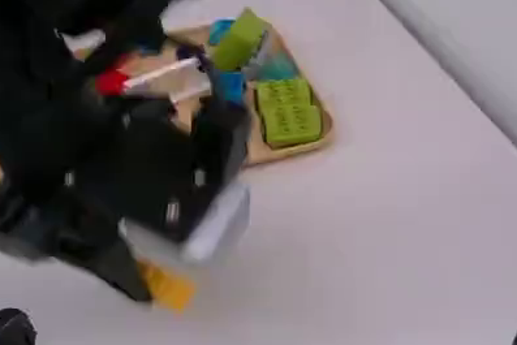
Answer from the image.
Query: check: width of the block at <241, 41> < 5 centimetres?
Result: Yes.
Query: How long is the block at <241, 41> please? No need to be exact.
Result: I'd guess 7 centimetres.
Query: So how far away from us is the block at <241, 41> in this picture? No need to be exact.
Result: Around 58 centimetres.
